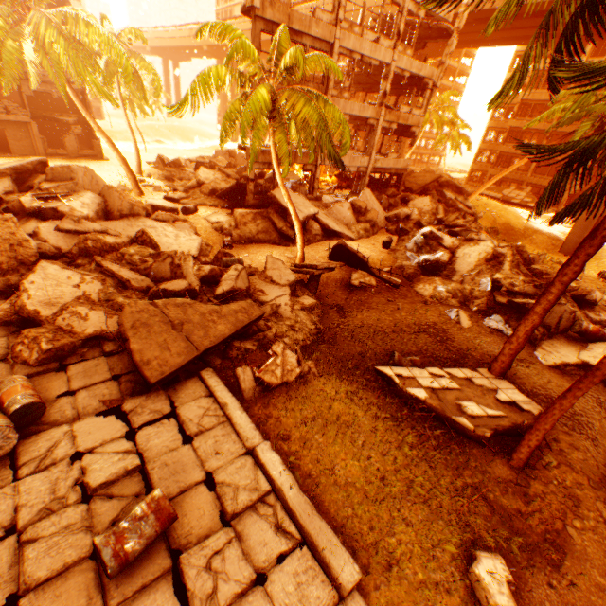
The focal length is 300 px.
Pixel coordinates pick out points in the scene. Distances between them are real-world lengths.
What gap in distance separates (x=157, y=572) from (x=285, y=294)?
27.2ft

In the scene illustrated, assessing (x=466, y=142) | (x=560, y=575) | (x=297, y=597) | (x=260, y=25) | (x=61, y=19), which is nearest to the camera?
(x=297, y=597)

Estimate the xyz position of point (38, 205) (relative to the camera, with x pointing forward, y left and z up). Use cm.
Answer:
(1059, 925, 339)

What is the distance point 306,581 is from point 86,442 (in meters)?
4.43

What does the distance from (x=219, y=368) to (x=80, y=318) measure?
12.5ft

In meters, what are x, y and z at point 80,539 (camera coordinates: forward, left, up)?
(4.30, 3.16, -3.35)

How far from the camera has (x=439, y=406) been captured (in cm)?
767

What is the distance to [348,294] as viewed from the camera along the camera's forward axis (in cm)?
1306

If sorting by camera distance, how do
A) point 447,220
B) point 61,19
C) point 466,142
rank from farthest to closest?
point 466,142, point 447,220, point 61,19

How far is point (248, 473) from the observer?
5363 millimetres

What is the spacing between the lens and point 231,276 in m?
9.84

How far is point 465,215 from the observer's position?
20344mm

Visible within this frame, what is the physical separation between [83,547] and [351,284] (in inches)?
445

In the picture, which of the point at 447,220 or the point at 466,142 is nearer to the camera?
the point at 447,220

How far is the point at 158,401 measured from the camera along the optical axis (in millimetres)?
6477

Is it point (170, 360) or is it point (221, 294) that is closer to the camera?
point (170, 360)

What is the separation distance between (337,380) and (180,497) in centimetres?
443

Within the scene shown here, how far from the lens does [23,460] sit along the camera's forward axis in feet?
16.9

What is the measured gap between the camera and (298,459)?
19.6ft

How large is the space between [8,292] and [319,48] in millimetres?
17751

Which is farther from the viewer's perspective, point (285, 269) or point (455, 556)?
point (285, 269)

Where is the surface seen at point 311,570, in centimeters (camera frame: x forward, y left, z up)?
(438, -12, -387)

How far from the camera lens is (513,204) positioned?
38469 millimetres
